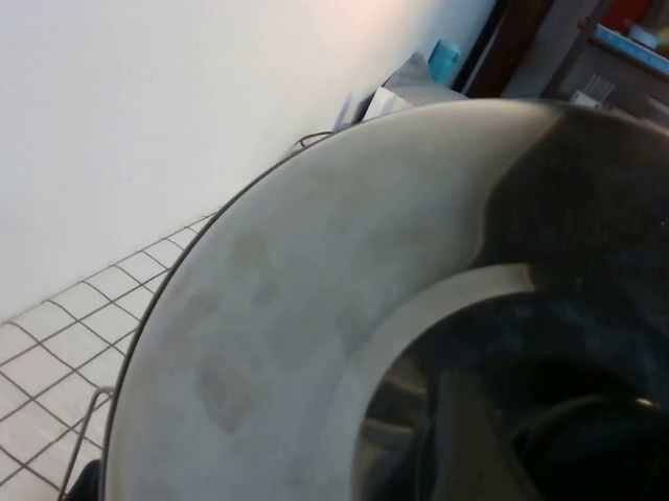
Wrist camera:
Looking at this photo, is the spot at 94,359 or the spot at 550,57 farther from where the picture was taken? Tell me briefly. That's the spot at 550,57.
Looking at this photo, is the spot at 466,87 or the spot at 24,185 farther from where the picture was taken? Tell me briefly. That's the spot at 466,87.
Looking at this photo, is the spot at 59,69 or the spot at 347,51 farther from where the picture was taken? Tell me briefly. That's the spot at 347,51.
Find the real distance, not the image one, between the spot at 24,185 and the spot at 550,57. Tell me briefly. I'd say 188.8 cm.
dist the spot at 59,69 to the spot at 466,87? Tell me briefly. About 183.2 cm, straight-line.
What's the camera's distance to the spot at 399,23? Tell me briefly. It's roughly 120.6 cm from the lens.
